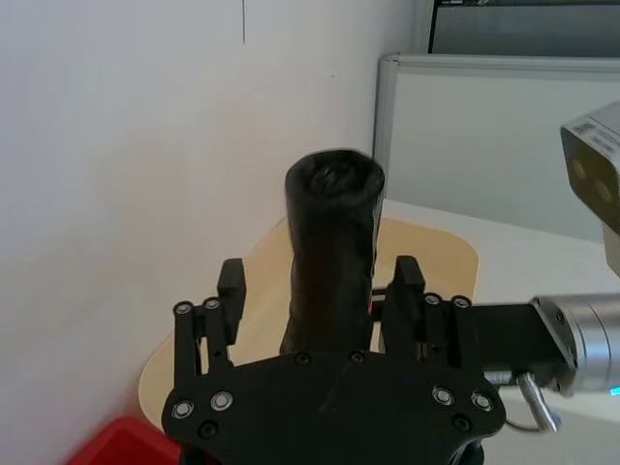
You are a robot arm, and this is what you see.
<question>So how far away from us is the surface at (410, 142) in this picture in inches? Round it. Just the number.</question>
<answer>31</answer>
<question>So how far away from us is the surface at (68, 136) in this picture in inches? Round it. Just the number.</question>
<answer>9</answer>
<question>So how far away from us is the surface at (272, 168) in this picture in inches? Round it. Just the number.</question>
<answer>18</answer>
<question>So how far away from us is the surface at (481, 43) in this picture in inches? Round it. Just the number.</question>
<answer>37</answer>
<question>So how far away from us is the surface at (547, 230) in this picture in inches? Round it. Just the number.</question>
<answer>31</answer>
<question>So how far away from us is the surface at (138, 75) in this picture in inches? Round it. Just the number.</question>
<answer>11</answer>
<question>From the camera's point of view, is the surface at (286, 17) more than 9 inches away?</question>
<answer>Yes</answer>
